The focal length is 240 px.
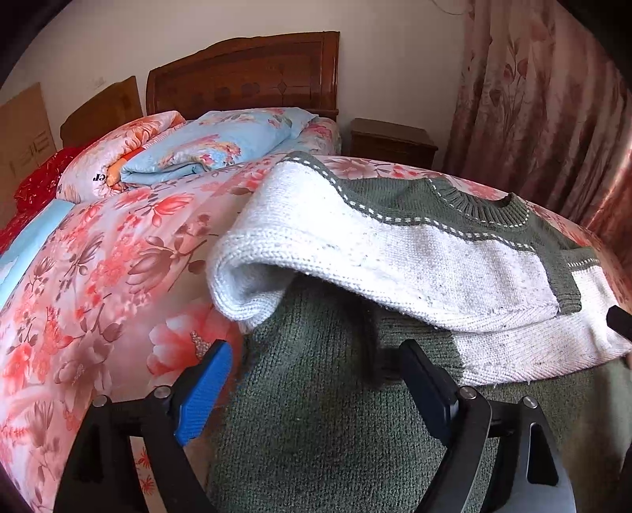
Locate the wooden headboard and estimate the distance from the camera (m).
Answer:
(245, 75), 1.103 m

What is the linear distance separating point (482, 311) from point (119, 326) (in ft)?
0.843

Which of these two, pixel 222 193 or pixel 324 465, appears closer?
pixel 324 465

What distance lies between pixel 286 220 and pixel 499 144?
1.086 m

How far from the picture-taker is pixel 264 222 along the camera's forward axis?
0.355 feet

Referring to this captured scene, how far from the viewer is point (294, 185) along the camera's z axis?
148 mm

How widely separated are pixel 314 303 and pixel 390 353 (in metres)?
0.052

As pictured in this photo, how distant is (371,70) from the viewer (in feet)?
3.463

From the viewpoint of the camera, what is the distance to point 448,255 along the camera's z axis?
0.513 feet

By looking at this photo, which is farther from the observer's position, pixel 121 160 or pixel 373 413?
pixel 121 160

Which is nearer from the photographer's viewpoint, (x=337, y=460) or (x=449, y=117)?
(x=337, y=460)

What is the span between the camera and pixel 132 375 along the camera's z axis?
0.387ft

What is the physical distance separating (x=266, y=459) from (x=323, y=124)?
4.518ft

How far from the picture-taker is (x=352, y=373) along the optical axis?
117 millimetres

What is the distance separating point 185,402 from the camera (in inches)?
2.55

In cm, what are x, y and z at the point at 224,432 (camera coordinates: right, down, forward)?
(-4.3, 7.5, 9.3)

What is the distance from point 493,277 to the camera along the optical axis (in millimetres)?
142

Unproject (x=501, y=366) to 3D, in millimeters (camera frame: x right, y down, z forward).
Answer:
(109, 53, 103)
